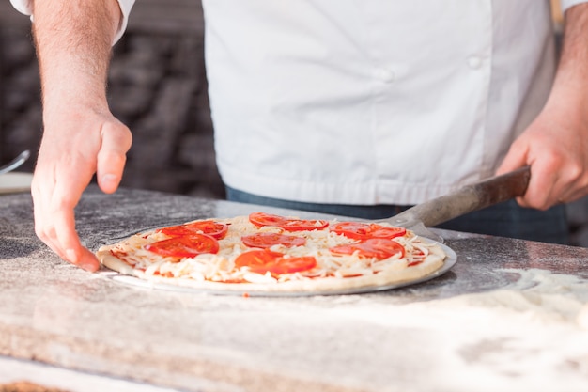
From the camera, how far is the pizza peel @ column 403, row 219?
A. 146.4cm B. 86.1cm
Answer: A
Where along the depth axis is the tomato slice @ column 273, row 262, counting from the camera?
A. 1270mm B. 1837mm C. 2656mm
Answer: A
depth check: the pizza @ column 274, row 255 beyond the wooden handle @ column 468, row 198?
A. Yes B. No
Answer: B
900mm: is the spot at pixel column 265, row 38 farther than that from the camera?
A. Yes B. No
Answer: A
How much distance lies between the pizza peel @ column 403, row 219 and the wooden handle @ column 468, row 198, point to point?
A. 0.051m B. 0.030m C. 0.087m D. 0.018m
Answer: C
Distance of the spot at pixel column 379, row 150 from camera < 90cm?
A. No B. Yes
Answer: A
